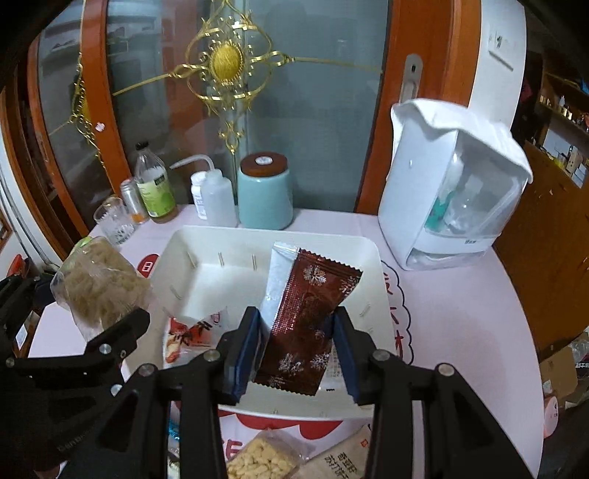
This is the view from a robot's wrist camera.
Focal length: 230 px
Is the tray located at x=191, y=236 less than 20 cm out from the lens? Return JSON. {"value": false}
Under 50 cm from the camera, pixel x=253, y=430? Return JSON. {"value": true}
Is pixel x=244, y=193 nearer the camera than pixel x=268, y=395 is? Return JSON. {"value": false}
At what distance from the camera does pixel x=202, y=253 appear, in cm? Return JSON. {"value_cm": 36.8}
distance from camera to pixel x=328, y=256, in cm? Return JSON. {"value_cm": 35.3}
